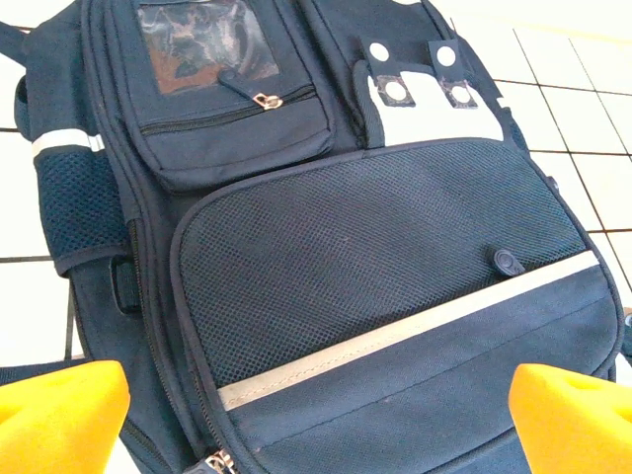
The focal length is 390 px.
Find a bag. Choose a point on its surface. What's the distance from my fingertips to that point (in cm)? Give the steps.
Where the fingertips would meet: pixel (320, 381), depth ≈ 9.4 cm
Bag: pixel (312, 237), depth ≈ 19.9 cm
Ahead = object depth − fingertip depth = 19.9 − 9.4 = 10.5 cm
Right of the fingertips ≈ -0.2 cm
Down from the fingertips ≈ -3.5 cm
Total distance = √(ahead² + right² + down²) = √(10.5² + (-0.2)² + (-3.5)²) = 11.1 cm
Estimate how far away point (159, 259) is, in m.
0.20
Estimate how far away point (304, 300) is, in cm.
18.9
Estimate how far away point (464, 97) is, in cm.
28.1
